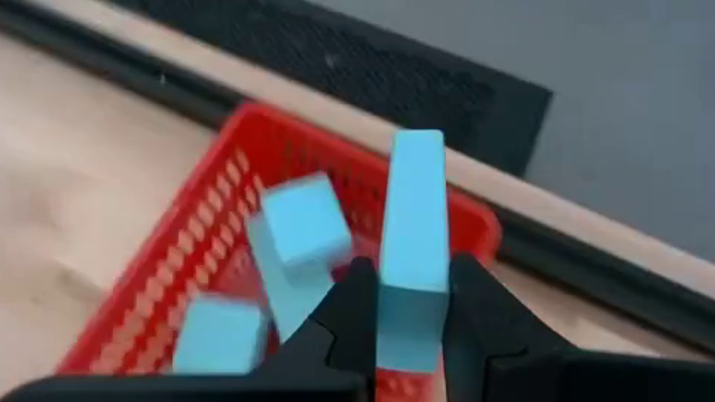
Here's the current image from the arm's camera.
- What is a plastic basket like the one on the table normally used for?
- It is normally used for holding, storing or carrying small items.
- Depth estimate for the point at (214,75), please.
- 24.9 cm
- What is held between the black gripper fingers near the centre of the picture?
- A long light blue block
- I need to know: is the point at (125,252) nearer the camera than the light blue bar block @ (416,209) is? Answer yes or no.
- no
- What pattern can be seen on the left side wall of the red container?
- It has rows of small slotted holes.
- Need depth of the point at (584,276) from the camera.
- 22.2 cm
